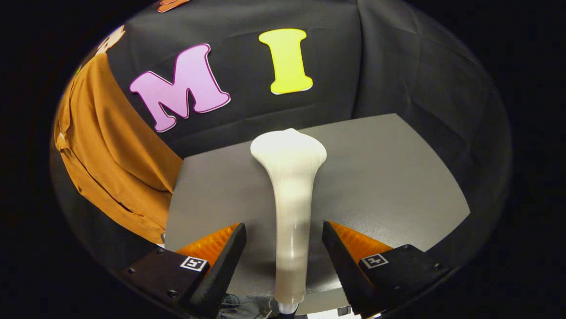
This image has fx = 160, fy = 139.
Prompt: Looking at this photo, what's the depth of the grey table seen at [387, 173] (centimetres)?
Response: 19.7 centimetres

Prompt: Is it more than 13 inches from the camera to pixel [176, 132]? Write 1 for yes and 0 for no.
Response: 1

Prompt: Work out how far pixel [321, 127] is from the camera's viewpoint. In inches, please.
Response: 11.3 inches

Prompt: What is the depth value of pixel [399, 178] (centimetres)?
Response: 18.6 centimetres

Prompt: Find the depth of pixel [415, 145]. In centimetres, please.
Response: 21.1 centimetres

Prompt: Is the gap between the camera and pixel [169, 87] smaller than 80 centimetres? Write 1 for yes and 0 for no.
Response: 1

